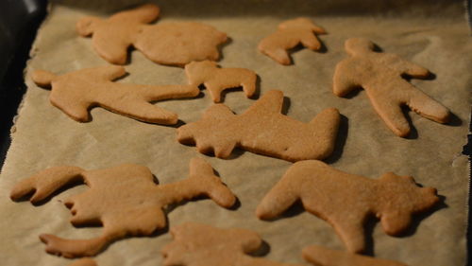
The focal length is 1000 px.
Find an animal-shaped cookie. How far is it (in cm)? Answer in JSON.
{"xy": [118, 202], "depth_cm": 67.6}
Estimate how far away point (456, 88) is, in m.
0.785
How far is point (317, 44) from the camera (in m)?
0.834
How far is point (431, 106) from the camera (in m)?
0.759
